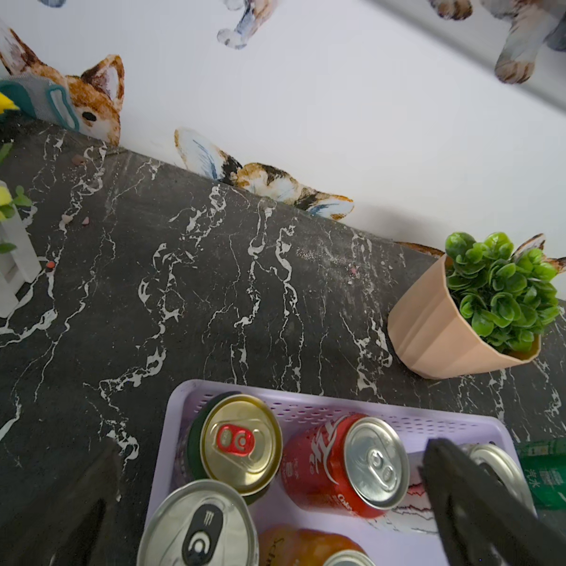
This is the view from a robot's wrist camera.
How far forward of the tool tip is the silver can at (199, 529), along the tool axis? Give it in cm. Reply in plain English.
Looks like 2.4 cm.

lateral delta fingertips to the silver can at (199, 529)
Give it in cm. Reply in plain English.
It's 3.8 cm left.

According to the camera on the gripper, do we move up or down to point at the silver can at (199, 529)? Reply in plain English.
Nudge it down.

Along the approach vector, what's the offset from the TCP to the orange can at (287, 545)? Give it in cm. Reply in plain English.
The orange can at (287, 545): 5.5 cm.

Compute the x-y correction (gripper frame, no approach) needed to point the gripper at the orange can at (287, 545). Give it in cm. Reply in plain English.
Approximately 0.8 cm right and 16.8 cm down.

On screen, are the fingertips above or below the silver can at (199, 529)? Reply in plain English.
The fingertips appear above the silver can at (199, 529) in the photo.

